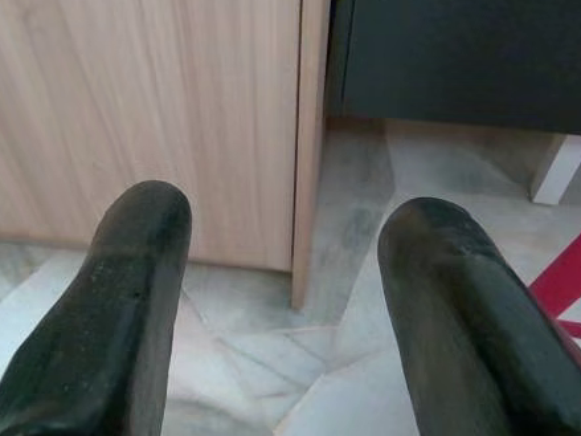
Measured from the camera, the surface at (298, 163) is 54 centimeters away.
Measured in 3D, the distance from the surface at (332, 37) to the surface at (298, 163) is 17 centimeters.
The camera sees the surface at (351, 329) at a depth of 74 centimeters.
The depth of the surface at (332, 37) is 61 centimeters.
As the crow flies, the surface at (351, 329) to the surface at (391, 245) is 66 centimeters.
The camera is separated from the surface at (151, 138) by 54 centimeters.
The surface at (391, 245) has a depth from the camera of 10 centimeters.
